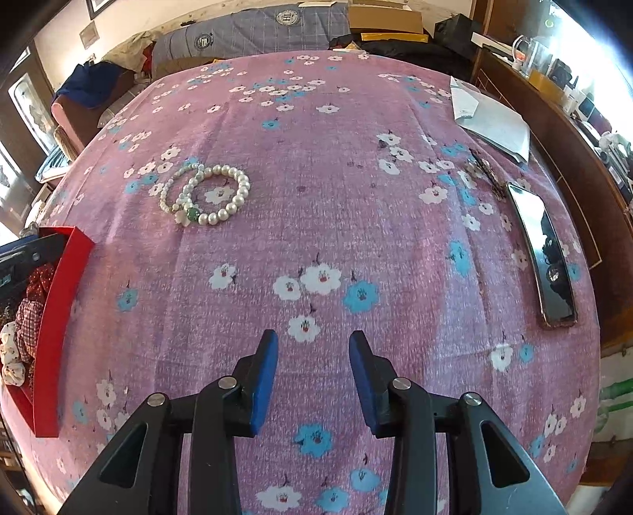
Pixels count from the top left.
Estimate how far from the lens pixel [402, 104] is. Measure in cm. No need to be exact. Just the number.
26
Please report the distance between the lens and pixel [509, 289]. Measure in cm. No need to be exact. Just the number.
16
Please report the distance between the lens and pixel [216, 366]. Measure in cm. No need to be exact. Just the number.
14
i need the depth for pixel [437, 164]
Measure in cm. No need to be exact. Just the number.
21
Does pixel [308, 105] appear deeper in the image than pixel [434, 259]? Answer yes or no.
Yes.
How far away does pixel [483, 226] sit from the point where this was shot, in cm? No need to be exact. Just the number.
18
Can you measure pixel [509, 289] to pixel [308, 105], in cm? No need to be exact. Just the number.
31
